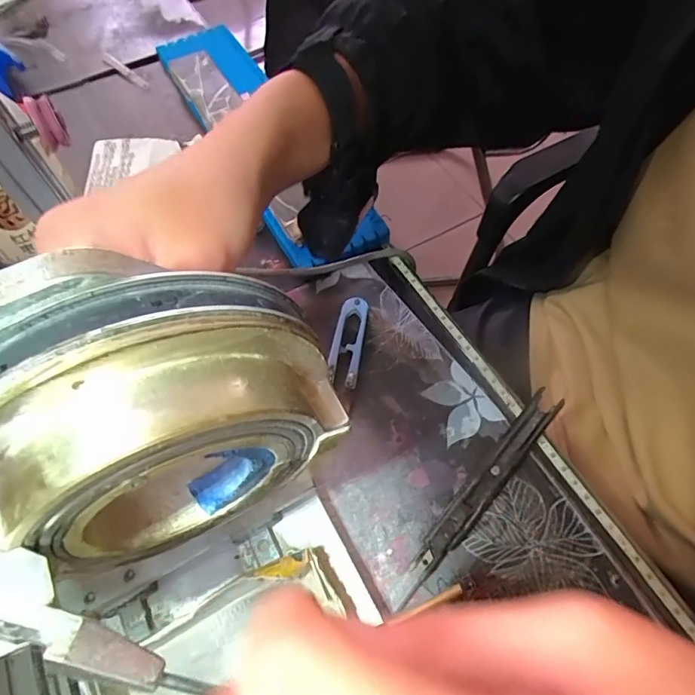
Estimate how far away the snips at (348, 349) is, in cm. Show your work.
Edge pixels: (356, 296), (340, 390)
Real size across the line of sight ≈ 6.8 cm
Size in pixels = √((356 − 340)² + (390 − 296)²) = 95 px
Focal length ≈ 480 px
Depth = focal length × real size ÷ size in pixels = 480 × 6.8 ÷ 95 = 34.4 cm
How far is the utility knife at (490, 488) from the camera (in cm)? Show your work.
Edge pixels: (554, 406), (399, 610)
Real size across the line of sight ≈ 15.5 cm
Size in pixels = √((554 − 399)² + (610 − 406)²) = 256 px
Depth = focal length × real size ÷ size in pixels = 480 × 15.5 ÷ 256 = 29.1 cm
